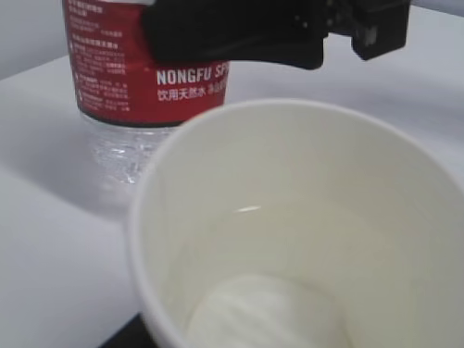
tool tip to the cup, distance please
Give it in cm. Leave out the unit.
Answer:
4.5
